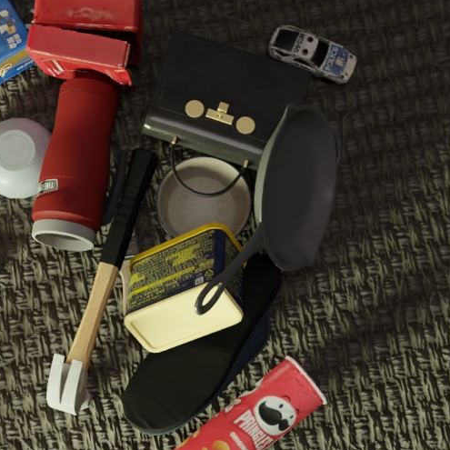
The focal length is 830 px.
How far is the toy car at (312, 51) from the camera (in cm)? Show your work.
Opposite edges: (271, 37), (354, 70)
Real size ≈ 11.4 cm
Size in pixels = √((354 - 271)² + (70 - 37)²) = 89 px
Distance from the camera = focal length × real size / size in pixels = 830 × 11.4 / 89 = 106.3 cm
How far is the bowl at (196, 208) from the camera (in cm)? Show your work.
Opposite edges: (157, 197), (251, 197)
Real size ≈ 11.7 cm
Size in pixels = 251 - 157 = 94 px
Distance from the camera = focal length × real size / size in pixels = 830 × 11.7 / 94 = 103.3 cm
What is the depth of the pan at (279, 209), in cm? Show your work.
Opposite edges: (299, 105), (204, 313)
Real size ≈ 26.0 cm
Size in pixels = √((299 - 204)² + (313 - 105)²) = 229 px
Distance from the camera = focal length × real size / size in pixels = 830 × 26.0 / 229 = 94.2 cm
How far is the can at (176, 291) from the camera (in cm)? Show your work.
Opposite edges: (220, 224), (147, 351)
Real size ≈ 17.0 cm
Size in pixels = √((220 - 147)² + (351 - 224)²) = 146 px
Distance from the camera = focal length × real size / size in pixels = 830 × 17.0 / 146 = 96.6 cm
